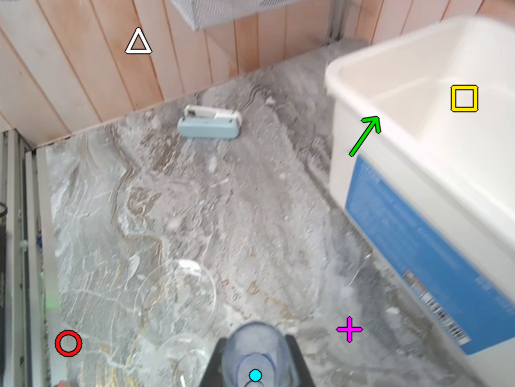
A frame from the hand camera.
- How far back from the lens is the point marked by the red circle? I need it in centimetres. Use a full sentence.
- The distance from the camera to the point marked by the red circle is 31.1 cm.
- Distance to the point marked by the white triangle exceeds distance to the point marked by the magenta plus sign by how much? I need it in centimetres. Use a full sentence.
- Behind the point marked by the magenta plus sign, at a greater camera distance, sits the point marked by the white triangle, by 22.6 cm.
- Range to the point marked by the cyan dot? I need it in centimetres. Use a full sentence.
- Along the camera's viewing axis, the point marked by the cyan dot is 7.9 cm out.
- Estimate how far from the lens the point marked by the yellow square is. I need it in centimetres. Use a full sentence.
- The point marked by the yellow square appears at a camera distance of 37.9 cm.
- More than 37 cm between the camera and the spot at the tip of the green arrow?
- No
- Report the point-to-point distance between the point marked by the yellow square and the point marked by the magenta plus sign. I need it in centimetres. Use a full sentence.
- The straight-line distance between the point marked by the yellow square and the point marked by the magenta plus sign is 31.6 cm.
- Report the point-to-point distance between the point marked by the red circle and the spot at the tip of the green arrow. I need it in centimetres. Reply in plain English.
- Straight-line distance, the point marked by the red circle to the spot at the tip of the green arrow: 37.9 cm.
